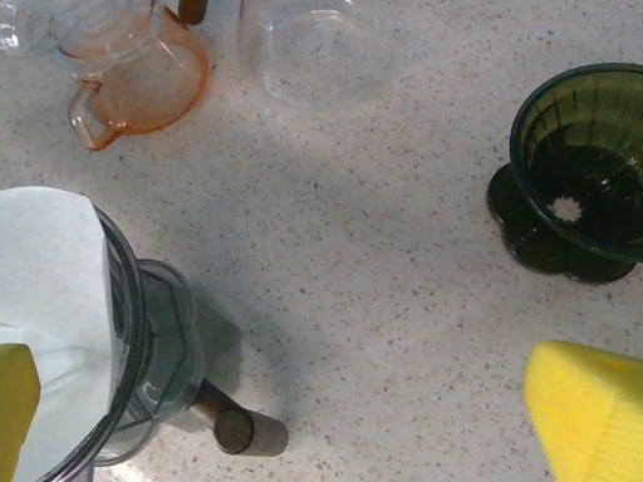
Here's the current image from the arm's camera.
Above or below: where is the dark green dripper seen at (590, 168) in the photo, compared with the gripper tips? Above
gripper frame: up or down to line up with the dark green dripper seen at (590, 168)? Down
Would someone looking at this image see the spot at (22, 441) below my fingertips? Yes
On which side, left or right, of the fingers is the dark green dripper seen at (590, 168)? Right
